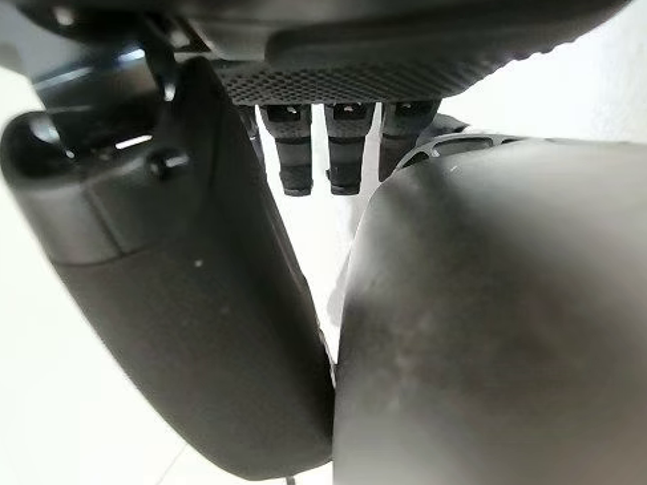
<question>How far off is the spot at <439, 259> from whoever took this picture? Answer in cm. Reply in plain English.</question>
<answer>That's 7.8 centimetres.</answer>
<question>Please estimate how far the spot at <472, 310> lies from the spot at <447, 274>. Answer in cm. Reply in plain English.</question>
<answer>Around 1.0 centimetres, point to point.</answer>
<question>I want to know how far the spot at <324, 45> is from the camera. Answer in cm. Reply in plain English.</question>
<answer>Roughly 5.7 centimetres.</answer>
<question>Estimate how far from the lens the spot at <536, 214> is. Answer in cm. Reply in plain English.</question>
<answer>It's about 8.0 centimetres away.</answer>
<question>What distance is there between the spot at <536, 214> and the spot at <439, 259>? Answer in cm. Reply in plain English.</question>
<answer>Around 2.1 centimetres, point to point.</answer>
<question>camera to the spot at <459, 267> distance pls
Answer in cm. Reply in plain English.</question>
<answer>Its depth is about 7.4 centimetres.</answer>
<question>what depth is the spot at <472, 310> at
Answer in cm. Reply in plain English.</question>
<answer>The spot at <472, 310> sits about 6.5 centimetres away.</answer>
